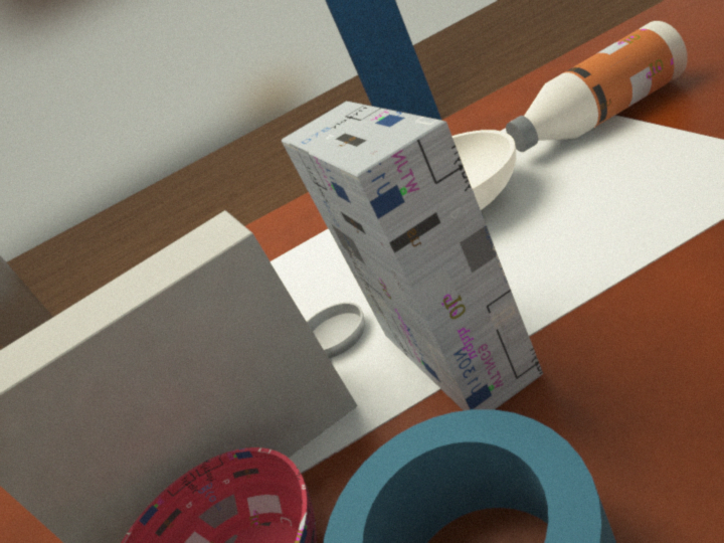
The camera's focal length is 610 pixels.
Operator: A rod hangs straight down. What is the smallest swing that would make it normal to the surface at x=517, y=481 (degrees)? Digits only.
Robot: 90
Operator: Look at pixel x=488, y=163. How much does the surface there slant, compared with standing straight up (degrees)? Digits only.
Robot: 48
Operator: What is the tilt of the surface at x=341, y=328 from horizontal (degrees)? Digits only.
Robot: 0
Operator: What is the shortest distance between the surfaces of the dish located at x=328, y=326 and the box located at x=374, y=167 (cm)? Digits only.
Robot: 1.9
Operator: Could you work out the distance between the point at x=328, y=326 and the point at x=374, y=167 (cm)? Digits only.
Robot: 23.4
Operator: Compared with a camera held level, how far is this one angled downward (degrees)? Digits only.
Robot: 28
